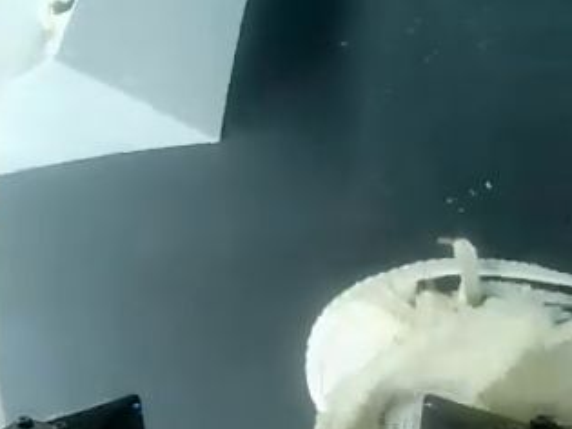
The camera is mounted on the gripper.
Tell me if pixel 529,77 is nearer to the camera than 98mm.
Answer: no
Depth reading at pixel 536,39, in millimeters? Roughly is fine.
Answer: Roughly 190mm.
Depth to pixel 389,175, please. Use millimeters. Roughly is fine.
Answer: Roughly 218mm.
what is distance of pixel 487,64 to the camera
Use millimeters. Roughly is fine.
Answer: Close to 202mm.
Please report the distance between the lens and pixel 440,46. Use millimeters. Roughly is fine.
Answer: Depth: 215mm.
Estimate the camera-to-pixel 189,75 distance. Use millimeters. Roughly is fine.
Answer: Somewhere near 228mm.
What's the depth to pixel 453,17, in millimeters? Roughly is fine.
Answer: Estimated at 214mm.
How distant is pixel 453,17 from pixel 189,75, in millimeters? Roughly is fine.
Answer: ~175mm
